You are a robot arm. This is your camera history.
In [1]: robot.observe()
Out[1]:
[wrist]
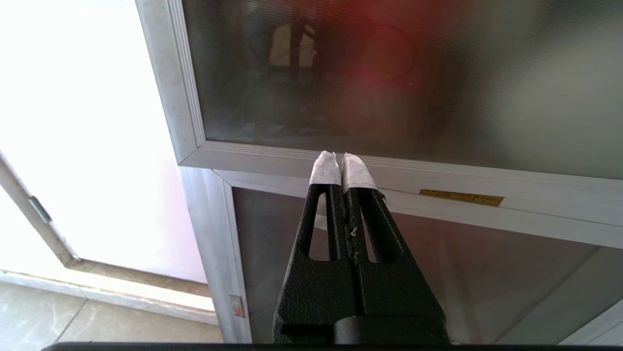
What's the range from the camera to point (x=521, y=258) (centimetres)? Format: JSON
{"value_cm": 41.9}

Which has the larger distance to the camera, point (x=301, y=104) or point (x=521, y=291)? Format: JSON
{"value": "point (x=521, y=291)"}

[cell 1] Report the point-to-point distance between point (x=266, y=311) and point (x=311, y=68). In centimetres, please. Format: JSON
{"value_cm": 53.1}

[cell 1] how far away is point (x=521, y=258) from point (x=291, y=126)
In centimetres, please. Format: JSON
{"value_cm": 35.5}

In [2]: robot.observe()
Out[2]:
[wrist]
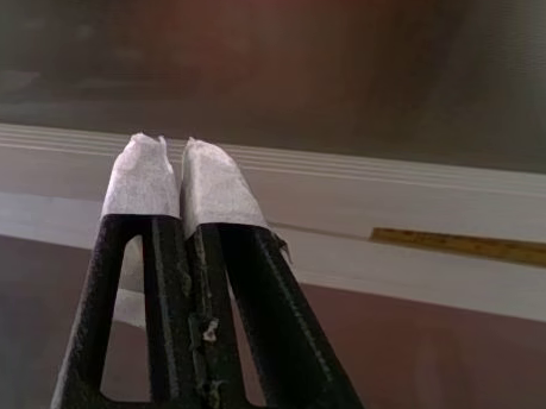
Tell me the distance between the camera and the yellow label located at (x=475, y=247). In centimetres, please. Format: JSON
{"value_cm": 41.8}

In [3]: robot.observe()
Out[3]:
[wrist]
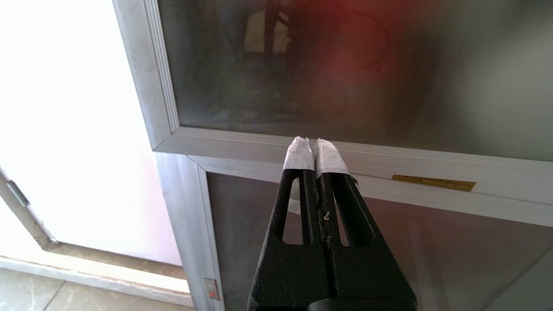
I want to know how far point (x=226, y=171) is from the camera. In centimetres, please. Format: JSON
{"value_cm": 43.6}

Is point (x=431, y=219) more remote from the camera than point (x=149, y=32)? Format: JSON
{"value": true}

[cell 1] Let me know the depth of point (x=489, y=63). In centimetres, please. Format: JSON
{"value_cm": 29.4}

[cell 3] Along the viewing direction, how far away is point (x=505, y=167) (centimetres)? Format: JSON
{"value_cm": 35.0}

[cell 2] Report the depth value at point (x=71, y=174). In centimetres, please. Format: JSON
{"value_cm": 39.1}

